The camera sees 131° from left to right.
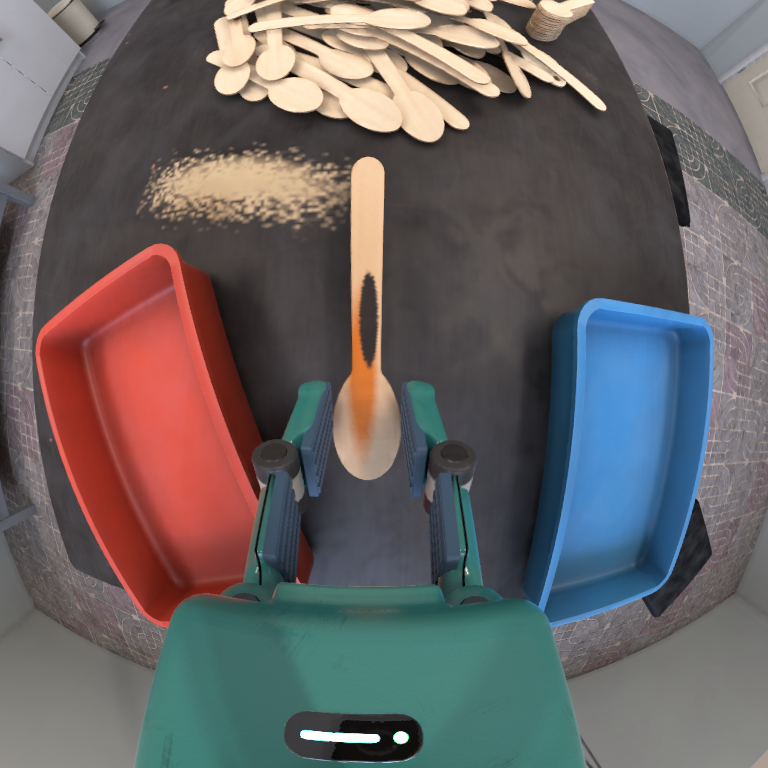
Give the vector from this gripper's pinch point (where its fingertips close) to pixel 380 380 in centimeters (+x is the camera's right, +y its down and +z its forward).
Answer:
(0.6, -1.8, 1.5)

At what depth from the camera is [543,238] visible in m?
0.189

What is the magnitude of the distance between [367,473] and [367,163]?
0.152 m

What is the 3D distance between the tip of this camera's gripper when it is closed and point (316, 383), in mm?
27

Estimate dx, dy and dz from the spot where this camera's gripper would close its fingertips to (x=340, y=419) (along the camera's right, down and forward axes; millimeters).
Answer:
(-12, 0, 15)

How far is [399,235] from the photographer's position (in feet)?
0.612

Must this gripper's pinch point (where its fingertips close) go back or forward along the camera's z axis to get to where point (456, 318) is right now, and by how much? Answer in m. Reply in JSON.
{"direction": "forward", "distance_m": 0.056}

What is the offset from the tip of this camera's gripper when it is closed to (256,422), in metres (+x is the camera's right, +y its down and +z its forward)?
(-0.070, 0.007, 0.058)

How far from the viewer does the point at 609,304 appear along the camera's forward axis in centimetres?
15.3

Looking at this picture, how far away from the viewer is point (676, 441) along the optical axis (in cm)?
19.1

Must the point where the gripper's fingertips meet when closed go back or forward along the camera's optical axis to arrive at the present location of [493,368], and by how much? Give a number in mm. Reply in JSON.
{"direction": "forward", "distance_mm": 59}

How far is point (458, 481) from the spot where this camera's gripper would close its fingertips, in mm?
53

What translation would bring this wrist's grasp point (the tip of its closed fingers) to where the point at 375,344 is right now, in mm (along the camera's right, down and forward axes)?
(3, -34, 14)

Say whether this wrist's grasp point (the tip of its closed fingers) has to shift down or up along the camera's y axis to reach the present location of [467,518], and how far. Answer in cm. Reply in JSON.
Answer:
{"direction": "down", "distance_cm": 2.1}

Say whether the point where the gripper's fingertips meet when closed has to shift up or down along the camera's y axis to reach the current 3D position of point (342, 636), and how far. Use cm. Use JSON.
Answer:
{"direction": "down", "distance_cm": 2.3}

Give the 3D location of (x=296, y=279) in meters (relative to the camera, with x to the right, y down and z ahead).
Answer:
(-0.052, -0.062, 0.187)

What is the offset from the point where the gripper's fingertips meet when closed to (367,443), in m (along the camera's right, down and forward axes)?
(0.000, 0.011, 0.018)

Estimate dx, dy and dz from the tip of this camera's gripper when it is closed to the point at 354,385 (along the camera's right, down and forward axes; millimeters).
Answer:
(-6, -16, 15)
